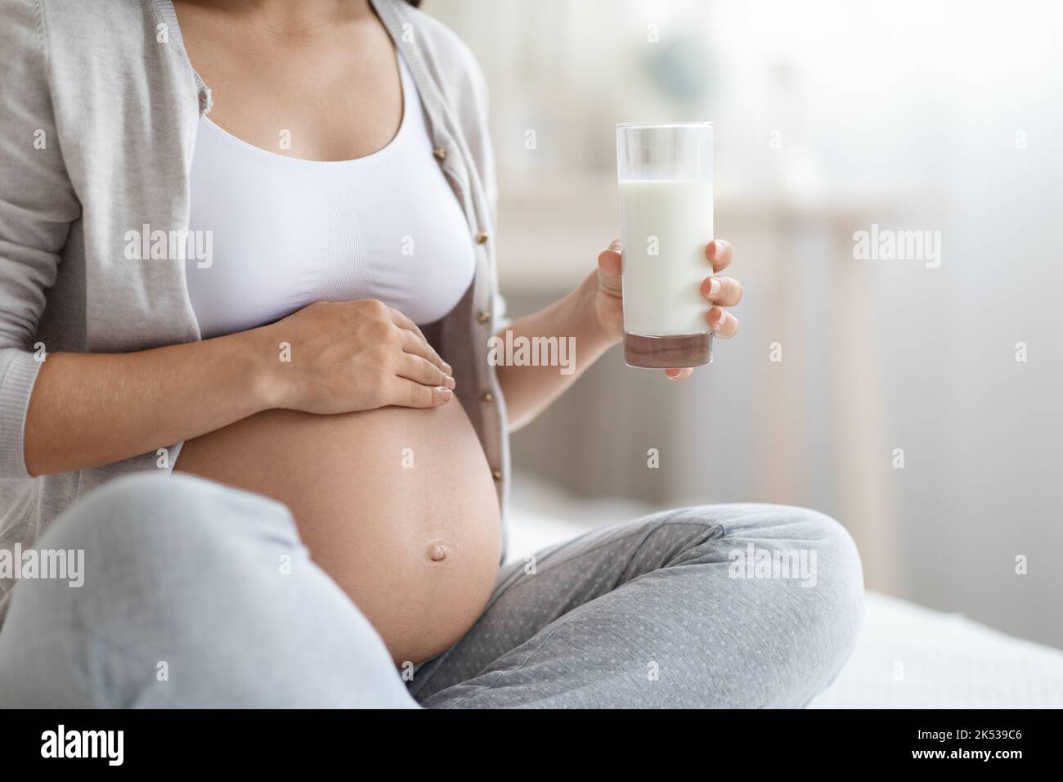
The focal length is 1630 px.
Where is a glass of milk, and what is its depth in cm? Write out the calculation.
Location: (666, 240)
Endpoints: (663, 123), (668, 367)
Apparent span = sqrt((668 - 663)^2 + (367 - 123)^2) = 244 px
Actual span ≈ 16.3 cm
Distance = focal length * actual span / apparent span = 1630 * 16.3 / 244 = 108.9 cm
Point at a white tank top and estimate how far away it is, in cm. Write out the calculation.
Location: (325, 230)
Endpoints: (195, 236), (464, 219)
Apparent span = sqrt((464 - 195)^2 + (236 - 219)^2) = 270 px
Actual span ≈ 18.2 cm
Distance = focal length * actual span / apparent span = 1630 * 18.2 / 270 = 109.9 cm
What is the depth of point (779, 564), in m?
1.070
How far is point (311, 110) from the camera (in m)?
1.129
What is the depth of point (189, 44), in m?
1.097
